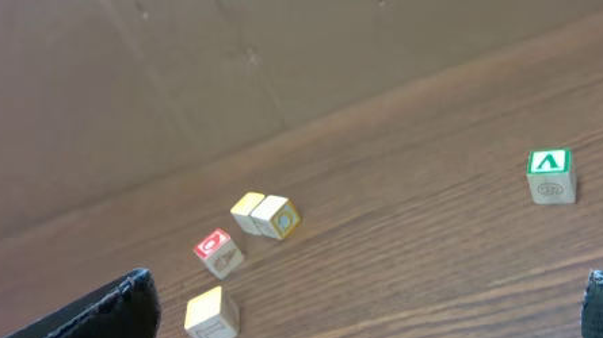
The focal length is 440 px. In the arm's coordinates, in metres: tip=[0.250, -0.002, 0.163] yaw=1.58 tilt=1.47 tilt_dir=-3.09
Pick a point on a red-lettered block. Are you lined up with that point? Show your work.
Red-lettered block: pixel (218, 252)
Going straight down, the gripper lands: below the image
Offset right in the image ≈ -0.218 m
Offset up in the image ≈ 0.233 m
Image right, in the arm's axes = (cos(yaw), sin(yaw)) = (cos(1.58), sin(1.58)) = (-0.009, 1.000)
Image up, in the arm's axes = (-sin(yaw), cos(yaw)) = (-1.000, -0.009)
Move = offset right × image right + offset up × image up = -0.218 × (-0.009, 1.000) + 0.233 × (-1.000, -0.009) = (-0.231, -0.220) m
Target = tip + move = (0.250, -0.002) + (-0.231, -0.220) = (0.019, -0.222) m
Length of the move = √((-0.231)² + (-0.220)²) = 0.319 m
Lined up (within 0.02 m)? 0.319 ≥ 0.02, so no
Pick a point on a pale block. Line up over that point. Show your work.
Pale block: pixel (213, 310)
Going straight down, the gripper lands: below the image
Offset right in the image ≈ -0.193 m
Offset up in the image ≈ 0.157 m
Image right, in the arm's axes = (cos(yaw), sin(yaw)) = (cos(1.58), sin(1.58)) = (-0.009, 1.000)
Image up, in the arm's axes = (-sin(yaw), cos(yaw)) = (-1.000, -0.009)
Move = offset right × image right + offset up × image up = -0.193 × (-0.009, 1.000) + 0.157 × (-1.000, -0.009) = (-0.155, -0.194) m
Target = tip + move = (0.250, -0.002) + (-0.155, -0.194) = (0.095, -0.196) m
Length of the move = √((-0.155)² + (-0.194)²) = 0.248 m
Lined up before moving (within 0.02 m)? 0.248 ≥ 0.02, so no
